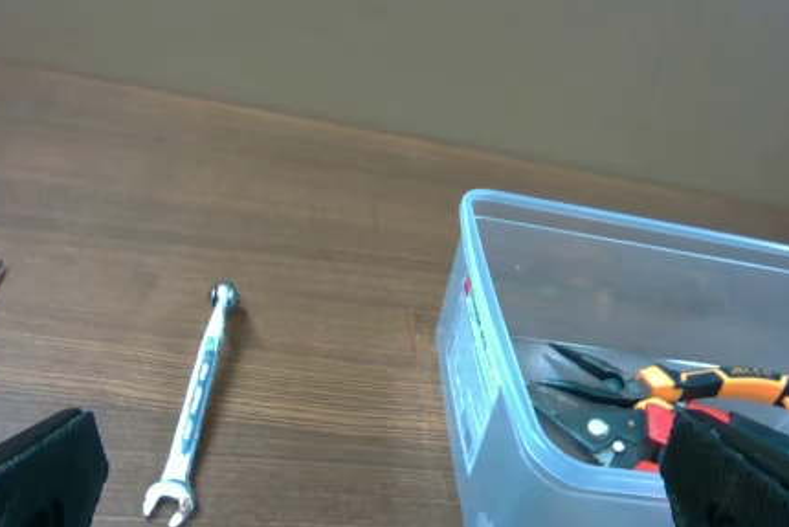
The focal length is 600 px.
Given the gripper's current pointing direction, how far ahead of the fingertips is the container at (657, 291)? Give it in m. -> 0.246
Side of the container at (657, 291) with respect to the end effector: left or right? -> right
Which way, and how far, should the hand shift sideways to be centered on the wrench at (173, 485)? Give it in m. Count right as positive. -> -0.090
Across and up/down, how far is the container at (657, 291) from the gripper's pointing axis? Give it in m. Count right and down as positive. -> [0.168, 0.127]
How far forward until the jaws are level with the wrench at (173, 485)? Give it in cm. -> 10.4
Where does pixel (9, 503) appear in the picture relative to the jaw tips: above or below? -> below
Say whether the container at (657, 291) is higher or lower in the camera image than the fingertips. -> higher
